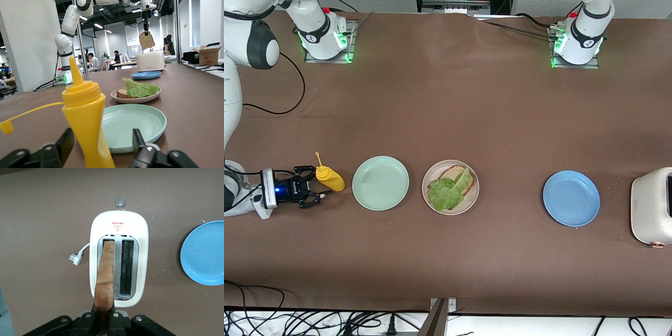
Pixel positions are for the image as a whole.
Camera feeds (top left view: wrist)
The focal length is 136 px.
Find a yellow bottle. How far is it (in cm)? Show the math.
Location: (85, 115)
Opposite edges: (65, 116), (103, 111)
Apparent size = √((103 - 65)² + (116 - 111)²) = 38 px
Real size ≈ 3.7 cm
Distance from the camera = focal length × real size / apparent size = 136 × 3.7 / 38 = 13.2 cm
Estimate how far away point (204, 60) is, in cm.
112.8
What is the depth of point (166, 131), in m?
0.290
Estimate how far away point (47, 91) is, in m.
0.911
